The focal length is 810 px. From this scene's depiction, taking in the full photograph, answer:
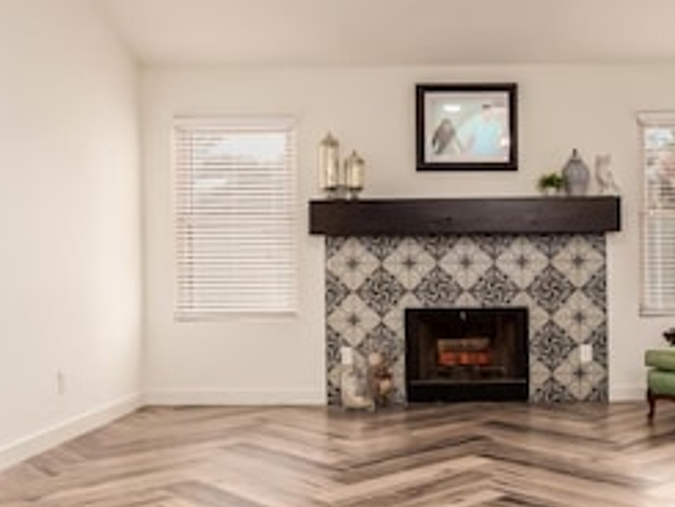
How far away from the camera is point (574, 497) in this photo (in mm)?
3388

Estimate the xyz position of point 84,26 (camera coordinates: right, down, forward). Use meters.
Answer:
(-1.55, -1.43, 5.40)

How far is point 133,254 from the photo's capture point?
6.07 m

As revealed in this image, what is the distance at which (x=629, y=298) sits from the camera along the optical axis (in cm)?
569

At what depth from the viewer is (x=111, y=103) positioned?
18.9 feet

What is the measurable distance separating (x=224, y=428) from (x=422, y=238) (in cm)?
192

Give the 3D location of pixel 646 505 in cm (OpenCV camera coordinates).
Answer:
(129, 105, 322)

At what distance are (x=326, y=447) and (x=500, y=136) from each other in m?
2.65

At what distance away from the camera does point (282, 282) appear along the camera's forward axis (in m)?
6.10

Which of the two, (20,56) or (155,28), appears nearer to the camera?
(20,56)

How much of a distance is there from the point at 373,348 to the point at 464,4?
2.50m

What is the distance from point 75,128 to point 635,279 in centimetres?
390

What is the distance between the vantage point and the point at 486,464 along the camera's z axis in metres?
4.03

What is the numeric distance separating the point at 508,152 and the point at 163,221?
2.59m

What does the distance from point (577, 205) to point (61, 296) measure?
340 centimetres

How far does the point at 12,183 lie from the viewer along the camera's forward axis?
4.58 m

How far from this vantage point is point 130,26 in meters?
5.78

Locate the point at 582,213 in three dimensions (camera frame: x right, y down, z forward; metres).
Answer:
(1.77, -0.29, 5.60)

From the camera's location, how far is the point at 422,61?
591cm

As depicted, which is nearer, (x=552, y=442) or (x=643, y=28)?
(x=552, y=442)

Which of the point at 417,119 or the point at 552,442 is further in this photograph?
the point at 417,119
